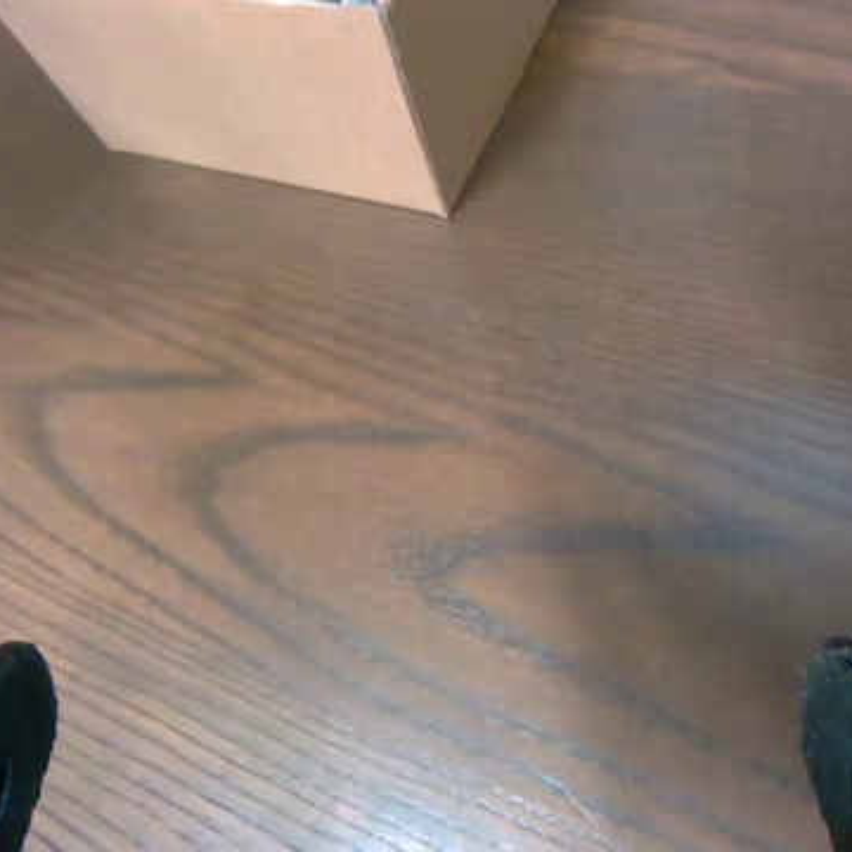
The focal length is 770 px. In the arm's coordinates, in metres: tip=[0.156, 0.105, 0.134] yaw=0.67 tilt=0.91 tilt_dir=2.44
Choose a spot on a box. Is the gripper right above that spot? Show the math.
Box: pixel (325, 95)
Where the gripper would land: (543, 763)
Gap right in the picture: about -0.059 m
Gap up in the picture: about 0.219 m
Picture right, in the arm's axes = (cos(yaw), sin(yaw)) = (cos(0.67), sin(0.67)) = (0.784, 0.621)
Picture up, in the arm's axes = (-sin(yaw), cos(yaw)) = (-0.621, 0.784)
Move = gap right * picture right + gap up * picture up = -0.059 * (0.784, 0.621) + 0.219 * (-0.621, 0.784) = (-0.182, 0.135) m
Target = tip + move = (0.156, 0.105) + (-0.182, 0.135) = (-0.026, 0.240) m
Distance to move = sqrt((-0.182)^2 + 0.135^2) = 0.227 m
Lined up (within 0.02 m)? 0.227 >= 0.02, so no
